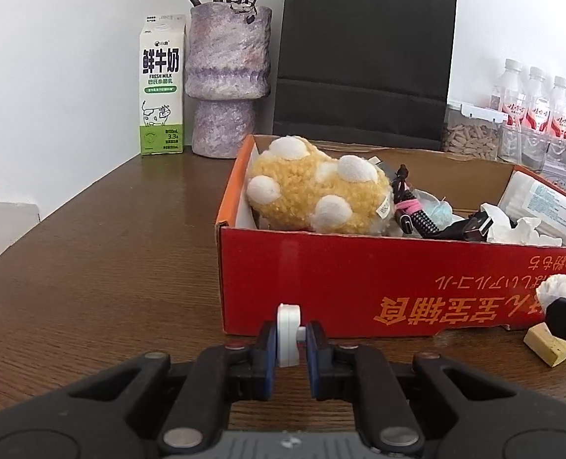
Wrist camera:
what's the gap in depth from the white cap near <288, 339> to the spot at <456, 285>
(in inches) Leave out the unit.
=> 2.1
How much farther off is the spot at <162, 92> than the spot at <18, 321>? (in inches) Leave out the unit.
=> 13.2
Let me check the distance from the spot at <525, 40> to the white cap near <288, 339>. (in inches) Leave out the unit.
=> 28.1
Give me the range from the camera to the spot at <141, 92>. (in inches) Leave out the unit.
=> 20.7
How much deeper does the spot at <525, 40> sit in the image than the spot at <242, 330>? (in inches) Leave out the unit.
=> 12.2
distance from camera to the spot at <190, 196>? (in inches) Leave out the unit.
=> 16.3
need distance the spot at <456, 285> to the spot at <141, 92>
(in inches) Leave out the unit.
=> 20.7
